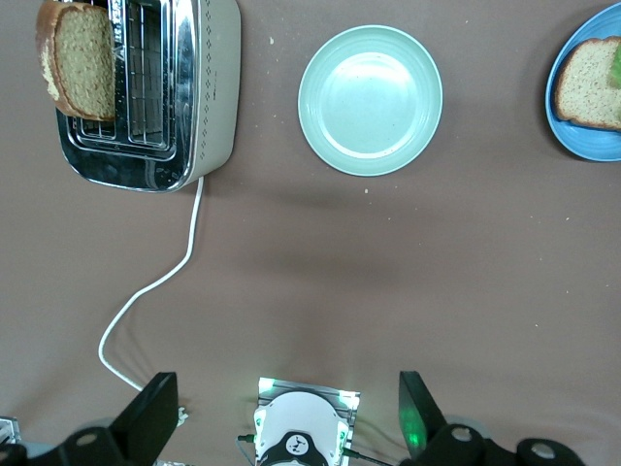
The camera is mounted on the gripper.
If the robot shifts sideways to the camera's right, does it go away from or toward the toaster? away from
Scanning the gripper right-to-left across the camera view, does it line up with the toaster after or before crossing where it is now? after
